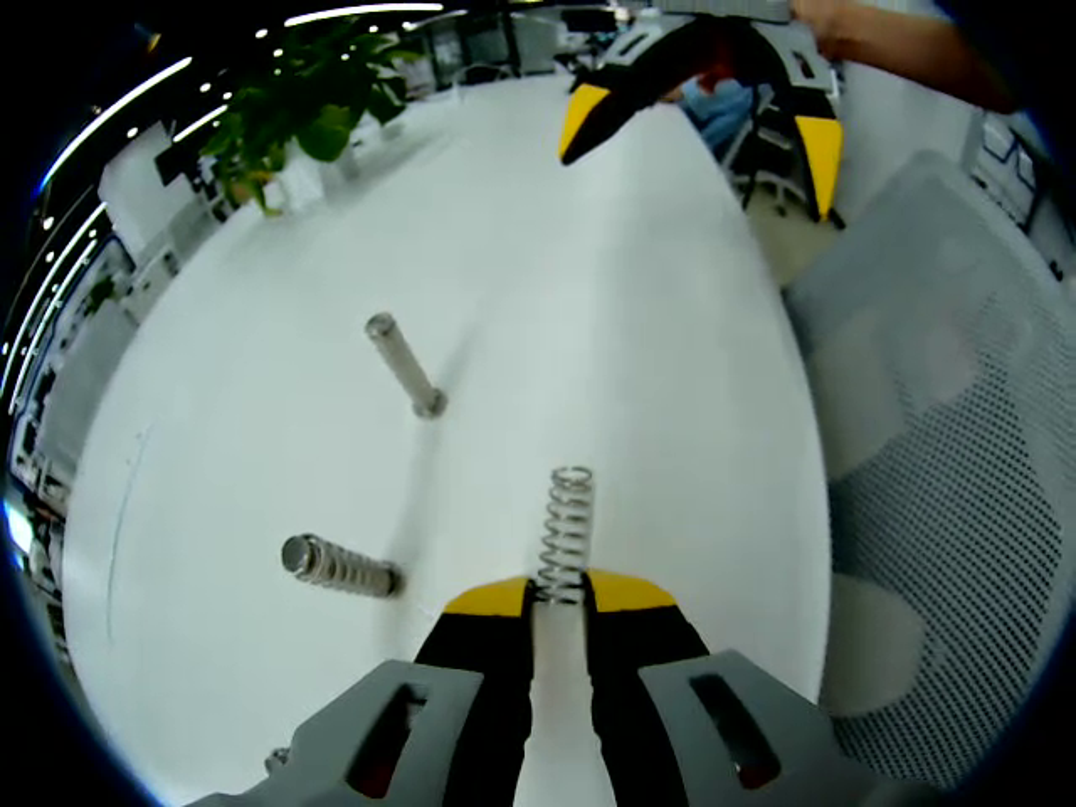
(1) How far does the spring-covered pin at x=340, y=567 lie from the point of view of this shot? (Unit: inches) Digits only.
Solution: 3.6
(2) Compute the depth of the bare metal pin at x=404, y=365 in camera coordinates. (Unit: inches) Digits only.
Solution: 5.4
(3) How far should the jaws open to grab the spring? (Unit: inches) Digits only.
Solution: 0.7
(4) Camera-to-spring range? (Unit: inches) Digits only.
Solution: 5.2
